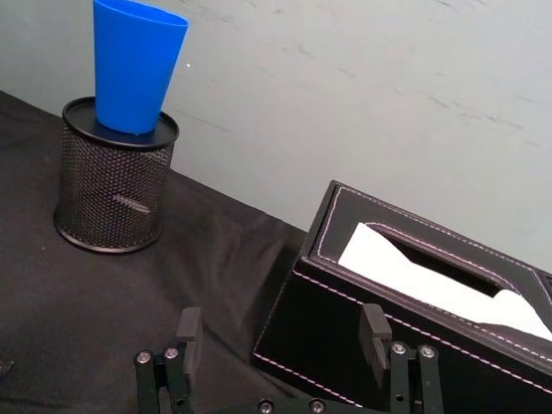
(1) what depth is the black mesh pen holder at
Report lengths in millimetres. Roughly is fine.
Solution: 274 millimeters
